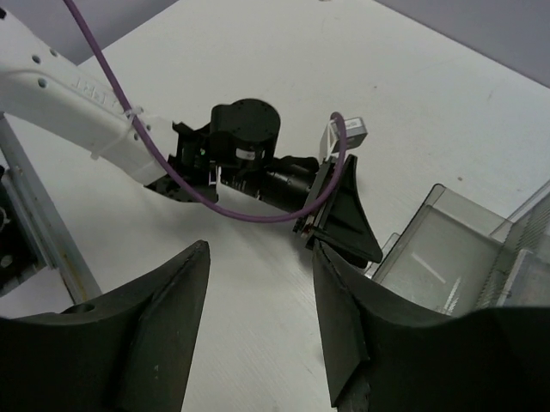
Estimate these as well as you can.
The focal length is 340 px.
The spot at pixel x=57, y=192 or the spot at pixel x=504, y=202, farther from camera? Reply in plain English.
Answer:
Between the spot at pixel x=57, y=192 and the spot at pixel x=504, y=202, the one lying at greater depth is the spot at pixel x=57, y=192.
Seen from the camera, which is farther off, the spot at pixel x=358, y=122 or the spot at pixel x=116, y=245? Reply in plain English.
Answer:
Comparing the spot at pixel x=358, y=122 with the spot at pixel x=116, y=245, the object at greater depth is the spot at pixel x=116, y=245.
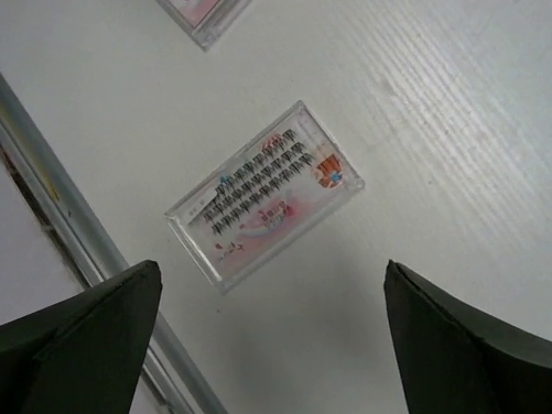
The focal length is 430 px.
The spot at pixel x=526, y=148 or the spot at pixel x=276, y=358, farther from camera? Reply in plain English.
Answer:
Between the spot at pixel x=526, y=148 and the spot at pixel x=276, y=358, the one lying at greater depth is the spot at pixel x=276, y=358.
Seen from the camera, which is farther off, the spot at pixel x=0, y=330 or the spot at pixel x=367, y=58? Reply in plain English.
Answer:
Comparing the spot at pixel x=0, y=330 with the spot at pixel x=367, y=58, the object at greater depth is the spot at pixel x=367, y=58.
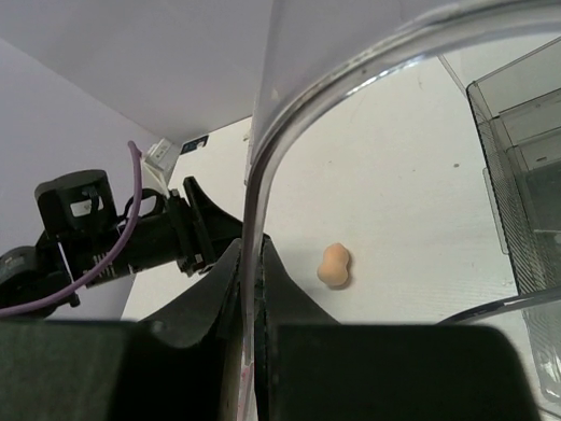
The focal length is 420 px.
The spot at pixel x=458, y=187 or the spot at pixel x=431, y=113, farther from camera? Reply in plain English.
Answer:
Between the spot at pixel x=458, y=187 and the spot at pixel x=431, y=113, the one lying at greater depth is the spot at pixel x=431, y=113.
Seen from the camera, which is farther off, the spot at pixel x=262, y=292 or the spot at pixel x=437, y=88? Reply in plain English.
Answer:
Comparing the spot at pixel x=262, y=292 with the spot at pixel x=437, y=88, the object at greater depth is the spot at pixel x=437, y=88.
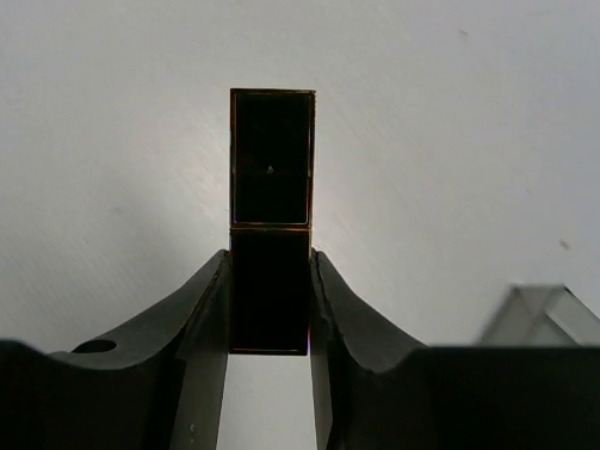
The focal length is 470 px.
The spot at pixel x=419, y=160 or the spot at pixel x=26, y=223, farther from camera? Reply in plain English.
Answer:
Between the spot at pixel x=419, y=160 and the spot at pixel x=26, y=223, the one lying at greater depth is the spot at pixel x=419, y=160.
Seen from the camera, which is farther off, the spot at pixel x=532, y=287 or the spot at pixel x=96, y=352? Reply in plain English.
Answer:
Comparing the spot at pixel x=532, y=287 with the spot at pixel x=96, y=352, the object at greater depth is the spot at pixel x=532, y=287.
